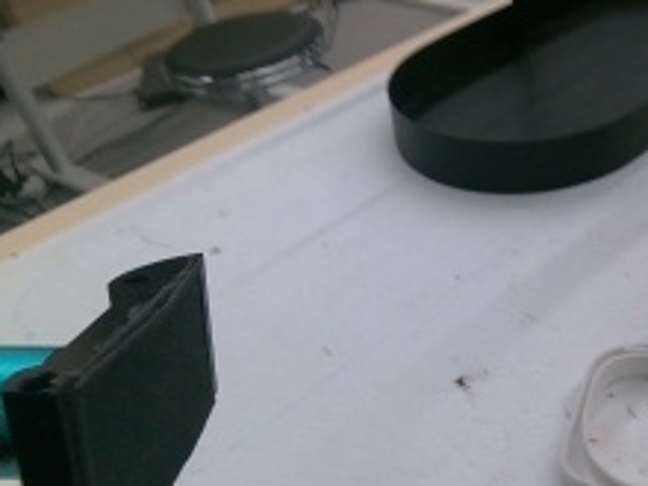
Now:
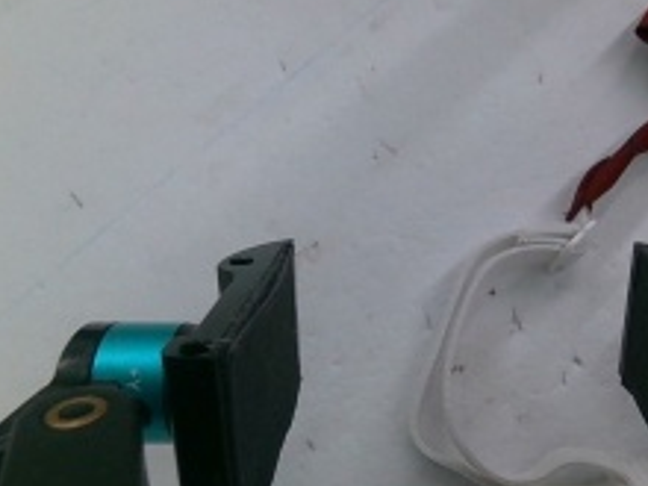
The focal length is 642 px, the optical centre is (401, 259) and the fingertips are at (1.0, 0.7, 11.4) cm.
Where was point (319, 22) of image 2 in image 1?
[479, 253]
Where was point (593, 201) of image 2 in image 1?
out of view
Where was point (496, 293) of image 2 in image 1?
[613, 395]
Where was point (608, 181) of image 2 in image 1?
out of view
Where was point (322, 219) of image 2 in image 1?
[489, 357]
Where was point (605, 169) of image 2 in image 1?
out of view
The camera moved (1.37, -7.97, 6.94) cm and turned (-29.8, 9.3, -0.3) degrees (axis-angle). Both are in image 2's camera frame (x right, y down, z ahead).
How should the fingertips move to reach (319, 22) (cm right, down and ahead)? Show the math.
In image 1: (479, 253)
Lens distortion: small
Corrected for the turn = (479, 253) rotated by (29.8, -9.3, 0.3) degrees = (377, -116)
Disparity in y = -116 - 22 = -138 px
Pixels from centre = -116 - 259 = -375 px
Depth = (focal length × move down - pixels from centre × move ahead) / disparity = (642 × (-7.97) - (-375) × 6.94) / (-138) = (-5116.74 - (-2602.5)) / (-138) = -2514.24 / (-138) = 18.2 cm
Right of the camera = (x - centre x) × depth / focal length = (319 - 401) × 18.2 / 642 = -2.3 cm
Down from the camera = (y - centre y) × depth / focal length = (22 - 259) × 18.2 / 642 = -6.7 cm
From the fingertips = (right, down, depth) - fingertips = (-2.3, -6.7, 18.2) - (1.0, 0.7, 11.4) = (-3.3, -7.4, 6.8) cm
If I closed now, would that point be between the fingertips? no
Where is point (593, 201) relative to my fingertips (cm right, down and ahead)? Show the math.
In image 1: out of view, so can't triangulate
Depth by eye ≈ 15.6 cm
Right of the camera = (x - centre x) × depth / focal length = (593 - 401) × 15.6 / 642 = 4.7 cm
Down from the camera = (y - centre y) × depth / focal length = (201 - 259) × 15.6 / 642 = -1.4 cm
From the fingertips = (right, down, depth) - fingertips = (4.7, -1.4, 15.6) - (1.0, 0.7, 11.4) = (3.7, -2.1, 4.2) cm
If I closed now, would that point be between the fingertips? no
